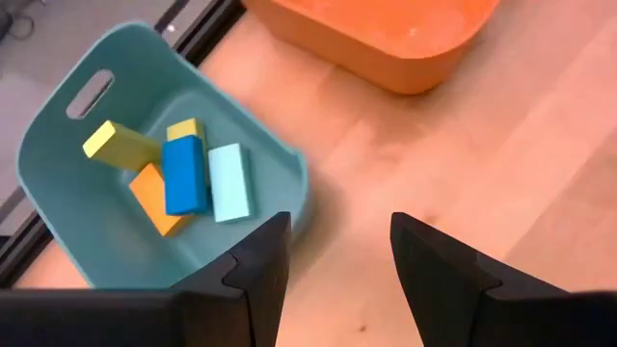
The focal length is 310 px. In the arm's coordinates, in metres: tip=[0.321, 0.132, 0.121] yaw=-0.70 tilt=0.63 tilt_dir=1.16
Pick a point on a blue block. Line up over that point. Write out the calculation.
Blue block: pixel (183, 149)
Spot straight below the gripper: (360, 244)
Offset right in the image ≈ -0.135 m
Offset up in the image ≈ 0.075 m
Image right, in the arm's axes = (cos(yaw), sin(yaw)) = (cos(-0.70), sin(-0.70)) = (0.765, -0.644)
Image up, in the arm's axes = (-sin(yaw), cos(yaw)) = (0.644, 0.765)
Move = offset right × image right + offset up × image up = -0.135 × (0.765, -0.644) + 0.075 × (0.644, 0.765) = (-0.055, 0.144) m
Target = tip + move = (0.321, 0.132) + (-0.055, 0.144) = (0.266, 0.276) m
Length of the move = √((-0.055)² + 0.144²) = 0.154 m
Lined up before the move (within 0.02 m)? 0.154 ≥ 0.02, so no
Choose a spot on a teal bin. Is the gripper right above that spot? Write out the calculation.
Teal bin: pixel (159, 93)
Spot straight below the gripper: (360, 244)
Offset right in the image ≈ -0.174 m
Offset up in the image ≈ 0.135 m
Image right, in the arm's axes = (cos(yaw), sin(yaw)) = (cos(-0.70), sin(-0.70)) = (0.765, -0.644)
Image up, in the arm's axes = (-sin(yaw), cos(yaw)) = (0.644, 0.765)
Move = offset right × image right + offset up × image up = -0.174 × (0.765, -0.644) + 0.135 × (0.644, 0.765) = (-0.046, 0.215) m
Target = tip + move = (0.321, 0.132) + (-0.046, 0.215) = (0.275, 0.347) m
Length of the move = √((-0.046)² + 0.215²) = 0.220 m
Lined up (within 0.02 m)? 0.220 ≥ 0.02, so no
